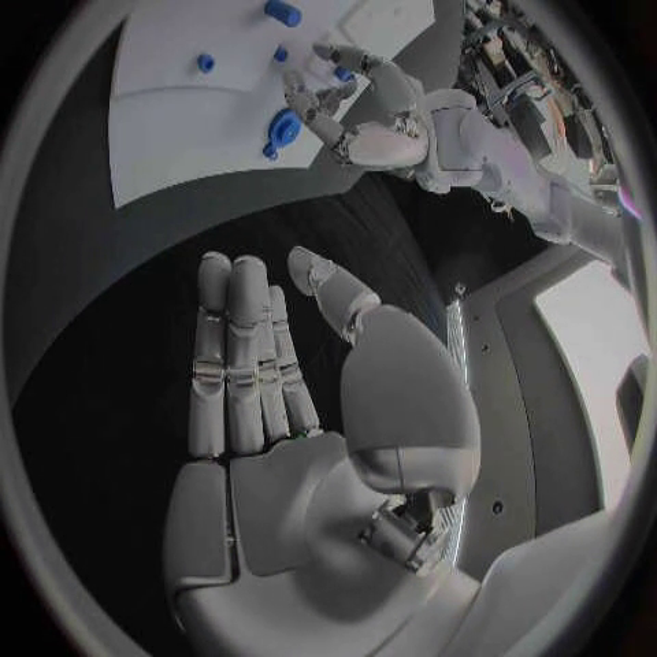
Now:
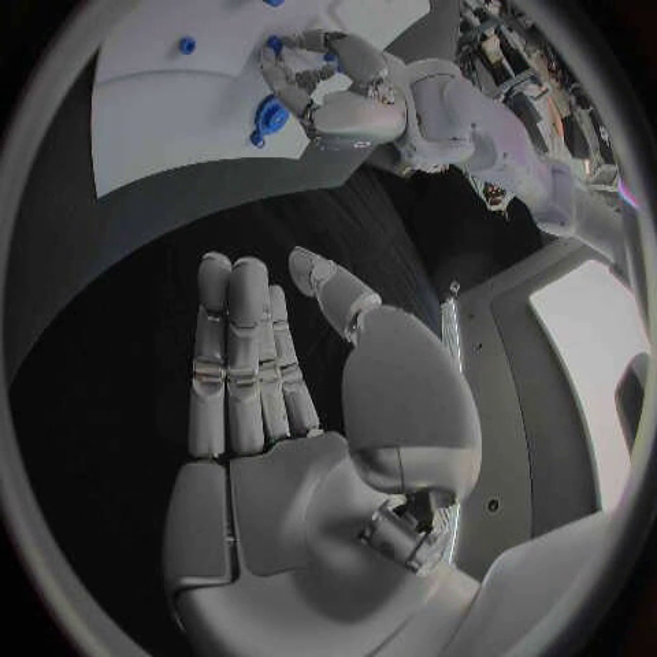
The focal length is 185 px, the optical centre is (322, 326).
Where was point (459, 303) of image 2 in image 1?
[464, 305]
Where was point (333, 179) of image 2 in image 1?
[341, 186]
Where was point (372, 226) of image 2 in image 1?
[378, 229]
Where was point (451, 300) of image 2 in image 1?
[456, 302]
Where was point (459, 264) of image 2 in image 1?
[463, 266]
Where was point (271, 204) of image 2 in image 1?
[278, 209]
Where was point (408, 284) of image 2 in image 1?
[413, 286]
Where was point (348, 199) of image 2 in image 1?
[354, 203]
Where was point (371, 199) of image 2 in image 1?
[376, 201]
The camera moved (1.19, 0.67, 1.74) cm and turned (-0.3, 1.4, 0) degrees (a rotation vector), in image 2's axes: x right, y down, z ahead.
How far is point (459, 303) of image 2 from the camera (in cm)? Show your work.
Match in image 1: (464, 305)
Lens distortion: too large to triangulate
Estimated depth: about 214.4 cm
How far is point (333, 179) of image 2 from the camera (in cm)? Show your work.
Match in image 1: (341, 186)
Lens distortion: too large to triangulate
Estimated depth: about 58.2 cm
